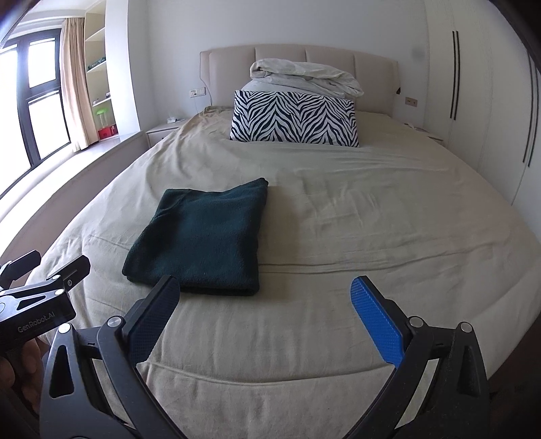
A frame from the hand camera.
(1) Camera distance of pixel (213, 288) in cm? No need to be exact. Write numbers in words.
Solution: twenty-eight centimetres
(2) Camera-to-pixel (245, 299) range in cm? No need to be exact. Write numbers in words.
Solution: twenty-nine centimetres
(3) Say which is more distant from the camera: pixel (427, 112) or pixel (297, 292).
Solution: pixel (427, 112)
